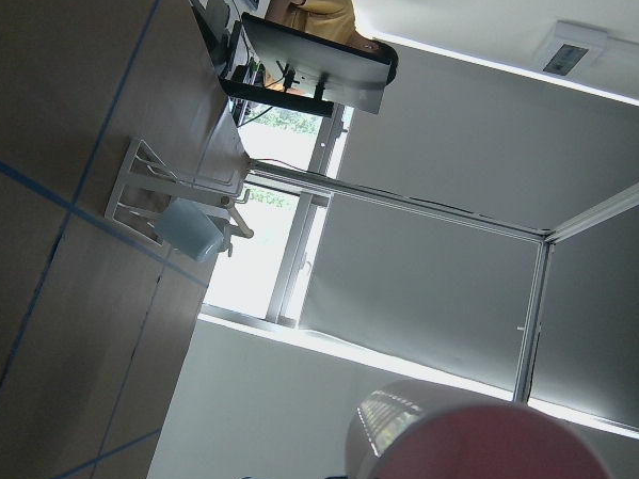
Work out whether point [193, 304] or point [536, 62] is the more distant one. point [536, 62]
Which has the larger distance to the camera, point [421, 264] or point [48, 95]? point [421, 264]
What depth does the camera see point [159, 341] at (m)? 1.1 m
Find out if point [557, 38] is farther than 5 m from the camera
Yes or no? no
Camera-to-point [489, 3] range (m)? 2.3 m
